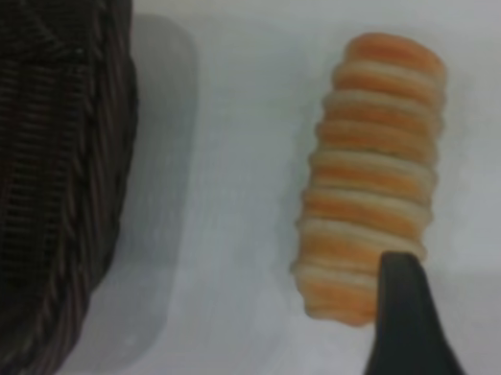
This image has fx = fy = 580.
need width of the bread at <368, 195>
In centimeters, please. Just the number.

5.9

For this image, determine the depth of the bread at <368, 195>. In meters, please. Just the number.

0.268

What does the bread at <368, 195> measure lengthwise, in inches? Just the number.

5.6

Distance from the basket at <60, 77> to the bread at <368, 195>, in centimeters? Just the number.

18.9

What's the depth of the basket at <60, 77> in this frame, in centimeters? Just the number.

33.5

